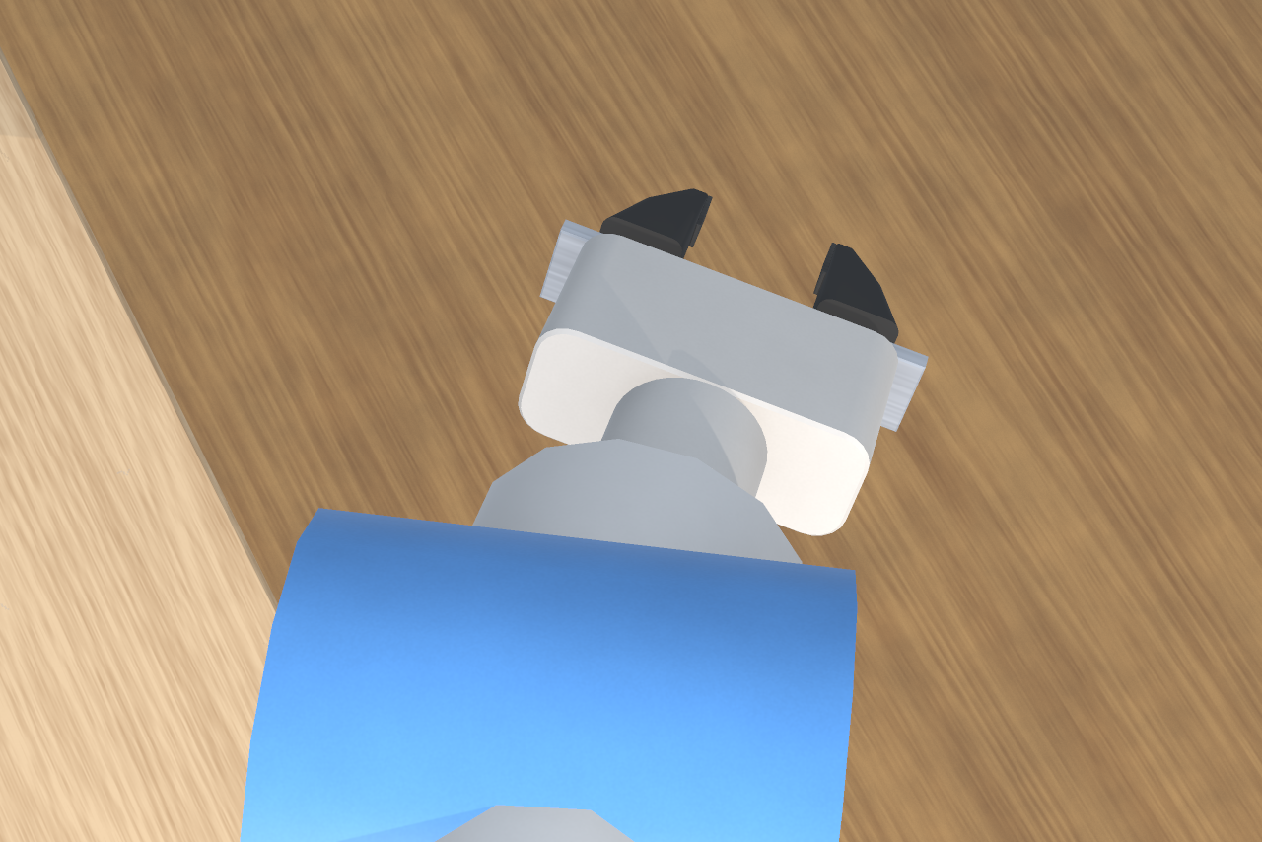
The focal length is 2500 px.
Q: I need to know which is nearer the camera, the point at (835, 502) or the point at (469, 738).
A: The point at (469, 738).
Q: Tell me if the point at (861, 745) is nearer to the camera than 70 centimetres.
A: No.
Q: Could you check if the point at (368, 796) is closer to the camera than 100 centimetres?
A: Yes.
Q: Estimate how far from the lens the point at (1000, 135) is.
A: About 177.7 centimetres.
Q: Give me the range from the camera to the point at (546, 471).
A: About 56.7 centimetres.
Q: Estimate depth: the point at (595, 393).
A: About 63.5 centimetres.
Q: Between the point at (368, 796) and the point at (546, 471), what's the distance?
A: About 10.5 centimetres.
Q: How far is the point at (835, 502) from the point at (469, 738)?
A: About 17.5 centimetres.
